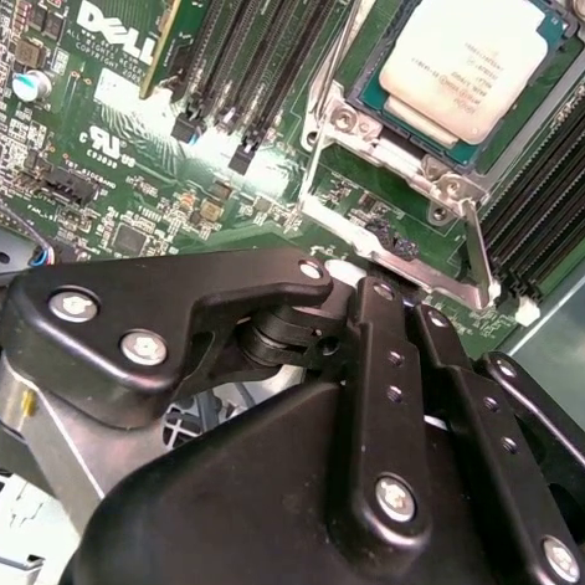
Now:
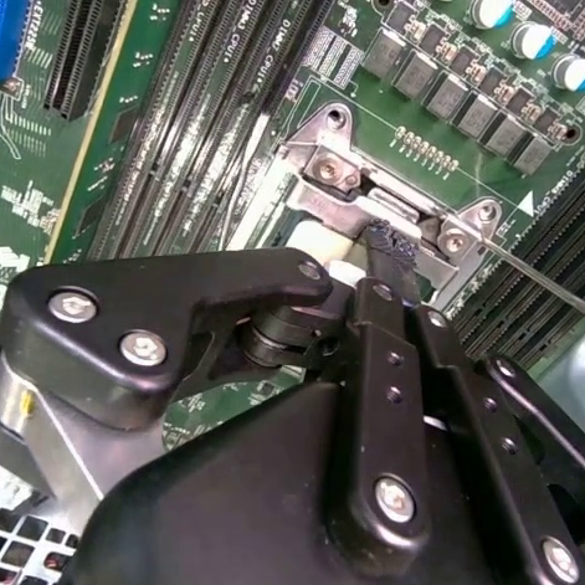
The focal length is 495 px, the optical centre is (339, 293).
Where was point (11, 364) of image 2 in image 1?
on the gripper
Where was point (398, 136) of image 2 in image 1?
out of view
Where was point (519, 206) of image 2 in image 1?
out of view
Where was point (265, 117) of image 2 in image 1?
out of view
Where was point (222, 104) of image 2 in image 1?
out of view
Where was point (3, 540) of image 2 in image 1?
hidden
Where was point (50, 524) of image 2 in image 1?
hidden
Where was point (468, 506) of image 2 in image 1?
on the gripper
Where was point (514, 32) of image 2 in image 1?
out of view
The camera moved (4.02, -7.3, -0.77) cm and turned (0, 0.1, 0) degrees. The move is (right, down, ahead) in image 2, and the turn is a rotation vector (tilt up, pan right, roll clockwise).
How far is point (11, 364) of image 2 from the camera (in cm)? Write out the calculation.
Same point in image 1: it moves with the camera, so can't triangulate
Depth by eye ≈ 7.0 cm
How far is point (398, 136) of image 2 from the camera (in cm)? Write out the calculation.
Same point in image 1: out of view, so can't triangulate
Depth by eye ≈ 14.4 cm
